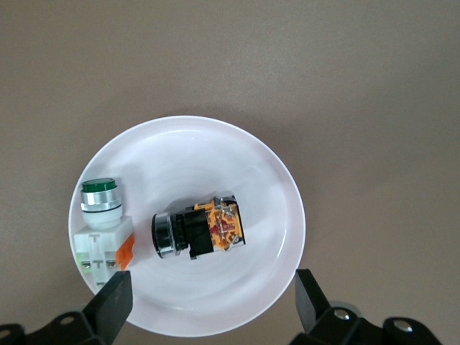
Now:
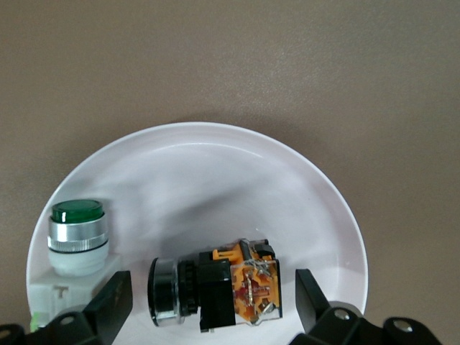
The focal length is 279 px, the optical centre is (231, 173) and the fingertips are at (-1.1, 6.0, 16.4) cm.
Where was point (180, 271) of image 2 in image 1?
[173, 220]
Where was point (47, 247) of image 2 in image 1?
[81, 210]
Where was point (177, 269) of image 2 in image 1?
[170, 220]
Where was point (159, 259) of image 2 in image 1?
[157, 215]
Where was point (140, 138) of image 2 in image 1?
[137, 130]
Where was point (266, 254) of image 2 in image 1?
[231, 203]
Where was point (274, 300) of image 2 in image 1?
[238, 232]
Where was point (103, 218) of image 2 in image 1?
[117, 188]
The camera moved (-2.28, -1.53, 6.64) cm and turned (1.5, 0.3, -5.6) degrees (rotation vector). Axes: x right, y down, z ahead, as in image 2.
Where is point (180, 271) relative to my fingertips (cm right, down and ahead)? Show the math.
Same point in image 1: (173, 220)
Lens distortion: small
With the camera's turn undone = (173, 220) rotated by (-1.5, -0.3, 5.6) degrees = (167, 222)
Shift in y = 222 − 271 = -49 px
Pixels from centre = 222 − 173 = 49 px
Depth = (focal length × move down − pixels from centre × move ahead) / shift = (279 × (-1.53) − 49 × 6.64) / (-49) = (-426.87 − 325.36) / (-49) = -752.23 / (-49) = 15.4 cm
Right of the camera = (x − centre x) × depth / focal length = (180 − 231) × 15.4 / 279 = -2.8 cm
Down from the camera = (y − centre y) × depth / focal length = (271 − 173) × 15.4 / 279 = 5.4 cm
Offset = (right, down, depth) − fingertips = (-2.8, 5.4, 15.4) − (-1.1, 6.0, 16.4) = (-1.7, -0.6, -1.0) cm
If I closed now, would that point be between the fingertips? yes
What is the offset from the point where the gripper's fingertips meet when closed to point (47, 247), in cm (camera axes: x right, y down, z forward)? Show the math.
Same point in image 1: (81, 210)
Lens distortion: small
With the camera's turn undone = (81, 210) rotated by (-1.5, -0.3, 5.6) degrees = (75, 203)
Shift in y = 203 − 247 = -44 px
Pixels from centre = 203 − 173 = 30 px
Depth = (focal length × move down − pixels from centre × move ahead) / shift = (279 × (-1.53) − 30 × 6.64) / (-44) = (-426.87 − 199.2) / (-44) = -626.07 / (-44) = 14.2 cm
Right of the camera = (x − centre x) × depth / focal length = (47 − 231) × 14.2 / 279 = -9.4 cm
Down from the camera = (y − centre y) × depth / focal length = (247 − 173) × 14.2 / 279 = 3.8 cm
Offset = (right, down, depth) − fingertips = (-9.4, 3.8, 14.2) − (-1.1, 6.0, 16.4) = (-8.3, -2.2, -2.2) cm
If I closed now, would that point be between the fingertips? no
